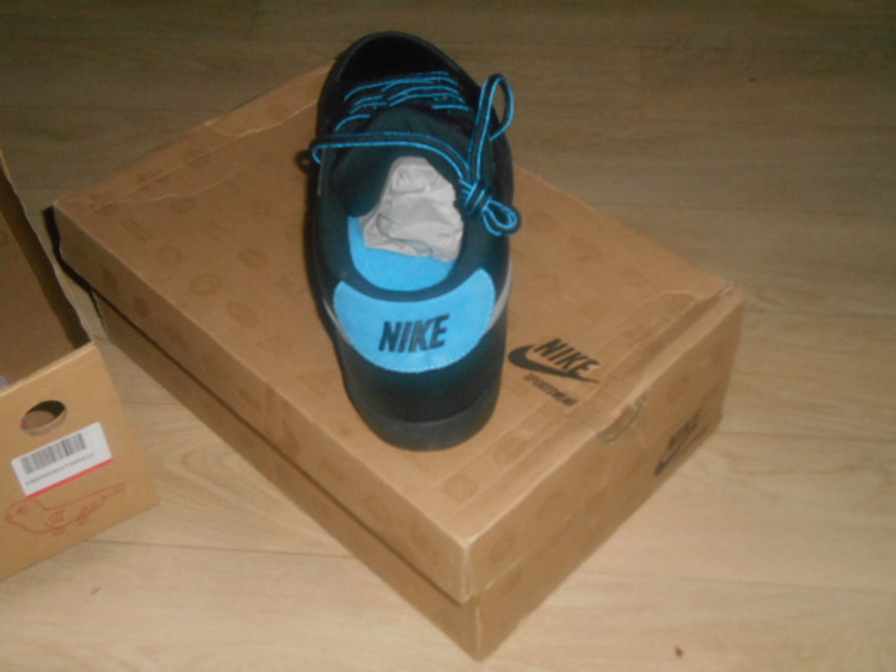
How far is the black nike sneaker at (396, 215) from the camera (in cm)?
64.0
